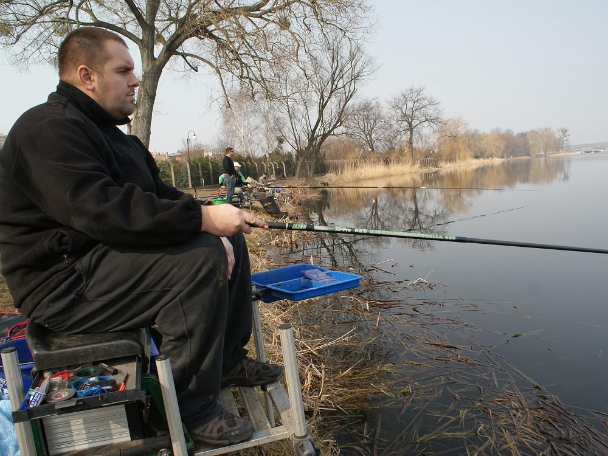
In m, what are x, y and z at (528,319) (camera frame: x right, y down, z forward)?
(2.09, 0.85, 4.61)

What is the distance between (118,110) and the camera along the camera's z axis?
1.92m

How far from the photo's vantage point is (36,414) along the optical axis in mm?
1339

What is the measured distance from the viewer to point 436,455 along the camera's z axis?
2.77 m

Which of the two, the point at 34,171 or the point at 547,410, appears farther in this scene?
the point at 547,410

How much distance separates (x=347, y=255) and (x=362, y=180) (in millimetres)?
17240

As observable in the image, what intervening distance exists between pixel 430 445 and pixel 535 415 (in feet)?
2.50

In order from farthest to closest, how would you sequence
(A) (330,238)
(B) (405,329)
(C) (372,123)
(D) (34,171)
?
(C) (372,123) → (A) (330,238) → (B) (405,329) → (D) (34,171)

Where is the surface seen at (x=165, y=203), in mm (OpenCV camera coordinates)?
(-451, -78, 1609)

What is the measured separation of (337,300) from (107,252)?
12.8 feet

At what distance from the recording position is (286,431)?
1813 millimetres

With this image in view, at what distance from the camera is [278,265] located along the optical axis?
7133 mm

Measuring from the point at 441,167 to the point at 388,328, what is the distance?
112 feet

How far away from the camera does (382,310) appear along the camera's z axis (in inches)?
197

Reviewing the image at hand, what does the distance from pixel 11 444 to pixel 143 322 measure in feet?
3.09

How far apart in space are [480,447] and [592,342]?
6.32ft

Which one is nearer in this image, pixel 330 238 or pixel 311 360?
pixel 311 360

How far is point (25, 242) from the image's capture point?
63.5 inches

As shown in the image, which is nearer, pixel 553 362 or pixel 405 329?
pixel 553 362

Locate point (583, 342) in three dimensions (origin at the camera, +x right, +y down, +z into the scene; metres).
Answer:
(2.32, 0.95, 4.09)

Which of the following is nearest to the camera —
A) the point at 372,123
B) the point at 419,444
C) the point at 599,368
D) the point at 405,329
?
the point at 419,444

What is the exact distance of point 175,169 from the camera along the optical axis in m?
25.2

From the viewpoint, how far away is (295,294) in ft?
6.78
